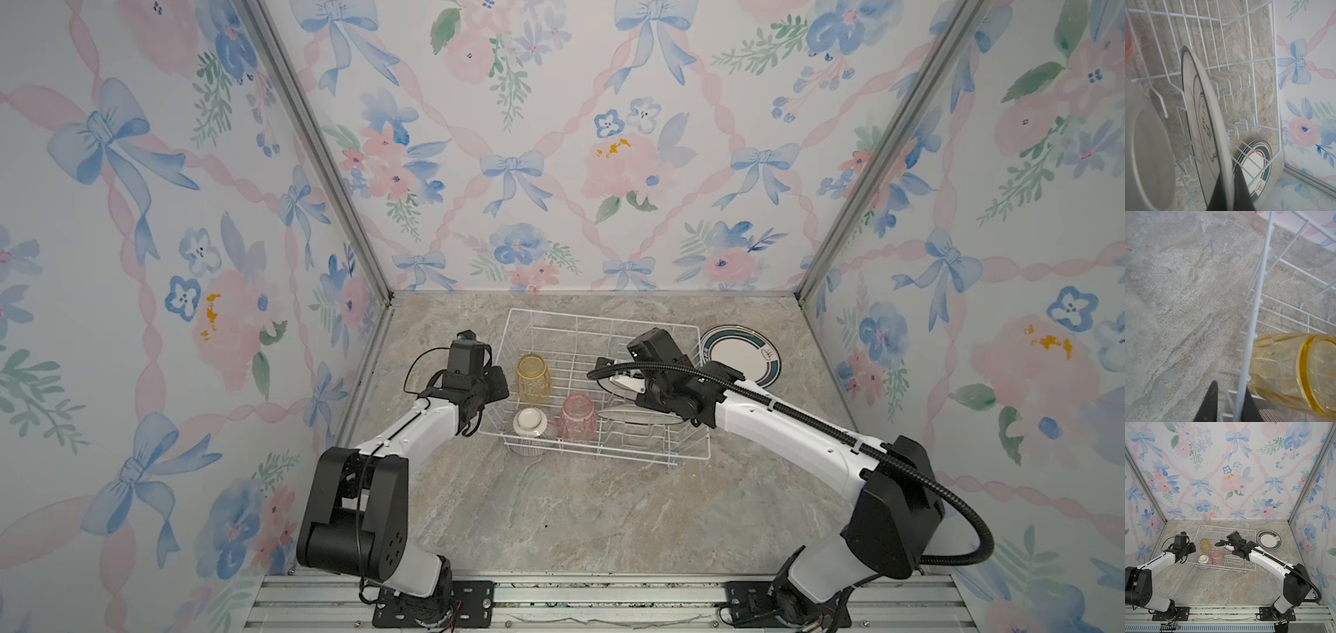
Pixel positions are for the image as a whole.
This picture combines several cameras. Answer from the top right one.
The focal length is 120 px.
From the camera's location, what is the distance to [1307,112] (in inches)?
18.00

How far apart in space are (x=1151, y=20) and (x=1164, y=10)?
1.31 inches

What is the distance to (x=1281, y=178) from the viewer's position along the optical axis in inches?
24.27

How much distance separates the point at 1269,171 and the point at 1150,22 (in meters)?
0.507

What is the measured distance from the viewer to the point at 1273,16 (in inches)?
15.46

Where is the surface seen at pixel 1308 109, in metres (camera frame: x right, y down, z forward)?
(0.298, 0.015, 0.448)

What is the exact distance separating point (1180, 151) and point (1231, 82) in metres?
0.190

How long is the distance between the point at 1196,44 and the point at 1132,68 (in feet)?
0.376

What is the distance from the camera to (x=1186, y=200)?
260 mm

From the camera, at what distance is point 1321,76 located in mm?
379

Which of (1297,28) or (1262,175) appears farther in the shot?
(1262,175)

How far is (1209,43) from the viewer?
9.97 inches

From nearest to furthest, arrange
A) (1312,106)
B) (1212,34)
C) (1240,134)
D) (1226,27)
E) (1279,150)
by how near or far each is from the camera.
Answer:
(1212,34)
(1226,27)
(1279,150)
(1240,134)
(1312,106)

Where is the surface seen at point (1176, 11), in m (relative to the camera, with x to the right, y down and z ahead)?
(-0.094, -0.155, 0.207)

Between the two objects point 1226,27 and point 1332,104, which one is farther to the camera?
point 1332,104

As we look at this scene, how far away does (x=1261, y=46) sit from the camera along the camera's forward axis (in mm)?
372

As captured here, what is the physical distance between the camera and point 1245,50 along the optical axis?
32.6cm
